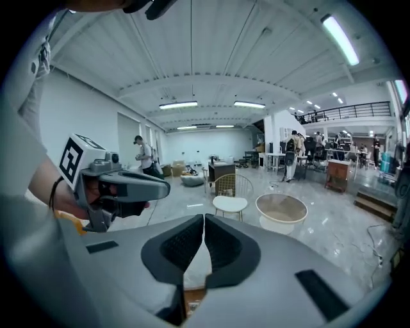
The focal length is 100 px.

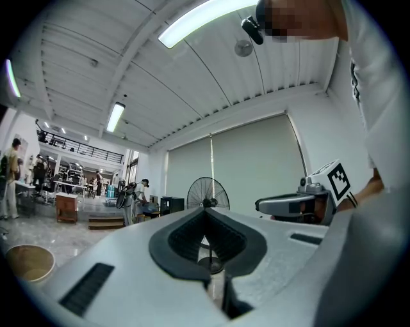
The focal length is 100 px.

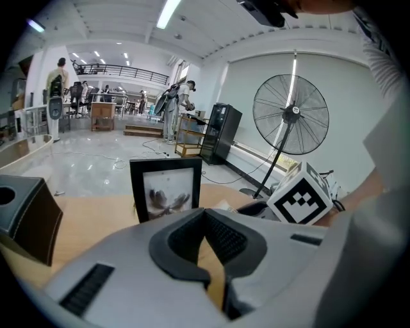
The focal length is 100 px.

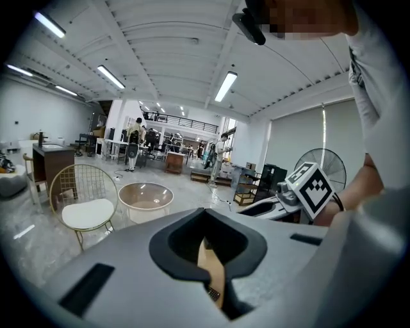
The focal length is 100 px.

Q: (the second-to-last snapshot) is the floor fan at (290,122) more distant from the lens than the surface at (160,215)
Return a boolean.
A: True
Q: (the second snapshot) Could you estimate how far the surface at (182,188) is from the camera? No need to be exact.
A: That's 9 ft.
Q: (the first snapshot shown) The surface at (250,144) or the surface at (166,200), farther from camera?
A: Looks like the surface at (250,144).
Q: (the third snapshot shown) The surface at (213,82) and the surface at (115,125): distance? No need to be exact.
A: About 10 ft apart.
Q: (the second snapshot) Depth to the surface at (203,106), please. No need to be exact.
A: Close to 6 ft.
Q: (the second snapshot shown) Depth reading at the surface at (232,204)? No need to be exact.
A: About 6 ft.
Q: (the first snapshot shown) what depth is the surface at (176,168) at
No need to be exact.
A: It's 14 ft away.
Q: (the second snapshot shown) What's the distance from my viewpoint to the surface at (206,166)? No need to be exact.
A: Depth: 8 ft.
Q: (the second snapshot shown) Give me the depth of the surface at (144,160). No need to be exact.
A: The camera is 13 ft from the surface at (144,160).
